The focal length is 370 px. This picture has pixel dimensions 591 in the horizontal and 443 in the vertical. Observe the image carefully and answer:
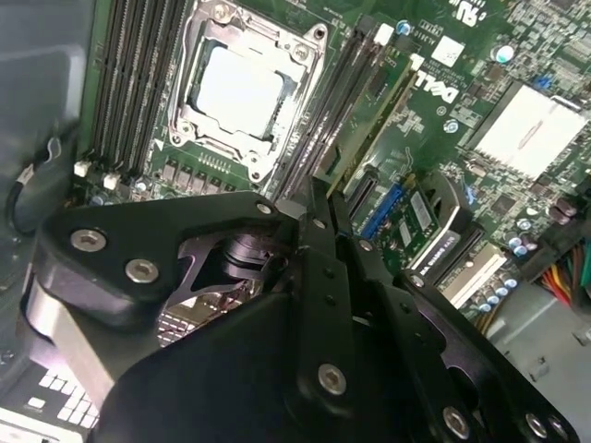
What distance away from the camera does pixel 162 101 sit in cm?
22.4

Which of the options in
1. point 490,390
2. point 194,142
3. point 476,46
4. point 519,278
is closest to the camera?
point 490,390

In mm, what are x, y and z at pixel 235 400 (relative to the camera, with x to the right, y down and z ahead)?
(-10, 31, 62)

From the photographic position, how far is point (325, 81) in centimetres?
20.8

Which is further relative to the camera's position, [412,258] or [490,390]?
[412,258]

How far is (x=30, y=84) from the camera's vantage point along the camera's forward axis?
7.33 inches

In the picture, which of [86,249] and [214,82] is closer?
[86,249]

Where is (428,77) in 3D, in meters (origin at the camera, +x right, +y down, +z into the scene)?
(0.075, -0.079, 0.203)

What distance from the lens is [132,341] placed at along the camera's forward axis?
70mm

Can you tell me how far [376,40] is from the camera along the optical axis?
0.18m

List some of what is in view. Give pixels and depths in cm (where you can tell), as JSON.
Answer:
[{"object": "ram", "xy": [374, 125]}, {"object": "CPU socket", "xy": [242, 88], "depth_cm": 20.9}]

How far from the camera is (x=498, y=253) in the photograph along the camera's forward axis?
0.24m

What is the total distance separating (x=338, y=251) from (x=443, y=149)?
0.13 meters

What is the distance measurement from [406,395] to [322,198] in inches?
3.54

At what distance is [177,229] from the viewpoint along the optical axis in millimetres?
90

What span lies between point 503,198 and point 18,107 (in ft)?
0.93

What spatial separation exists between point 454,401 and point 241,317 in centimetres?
4.6

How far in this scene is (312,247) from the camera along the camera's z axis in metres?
0.12
